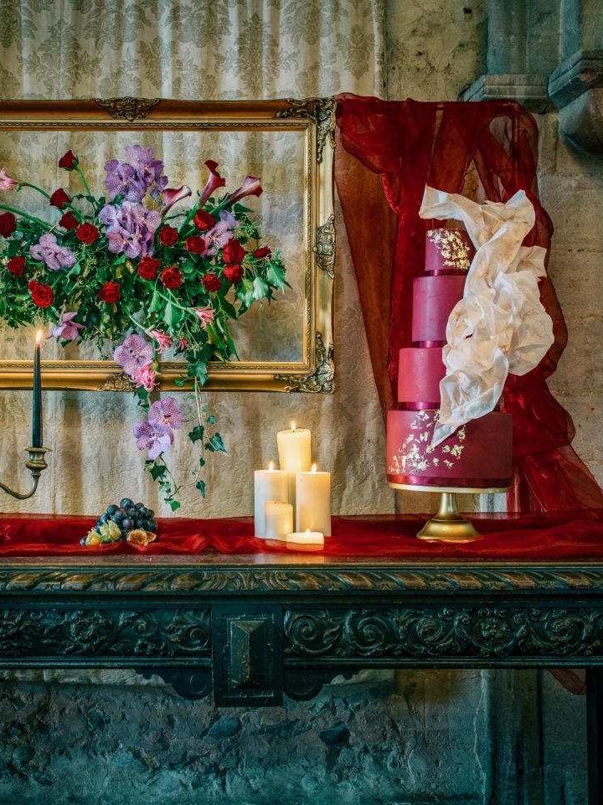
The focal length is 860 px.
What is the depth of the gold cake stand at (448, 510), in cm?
229.1
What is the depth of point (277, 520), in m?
2.232
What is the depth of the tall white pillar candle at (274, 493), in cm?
226.6
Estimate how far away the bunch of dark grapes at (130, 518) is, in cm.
227.7
